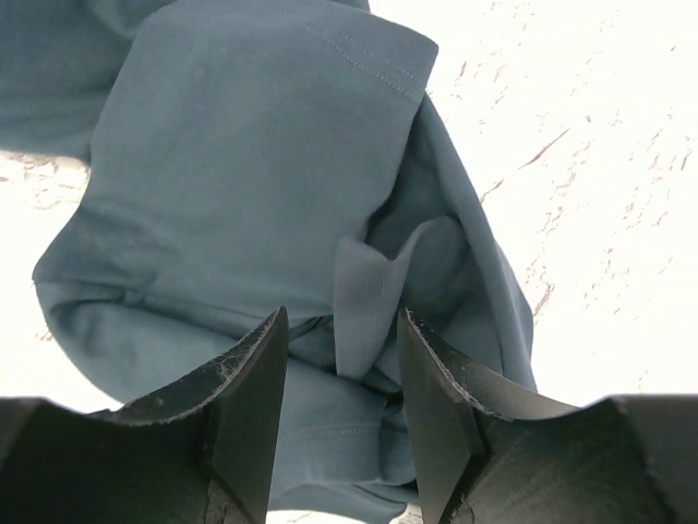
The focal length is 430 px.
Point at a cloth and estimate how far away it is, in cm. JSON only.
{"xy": [265, 144], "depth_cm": 18.4}
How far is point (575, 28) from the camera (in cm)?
26.8
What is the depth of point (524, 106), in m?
0.262
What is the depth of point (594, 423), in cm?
3.8
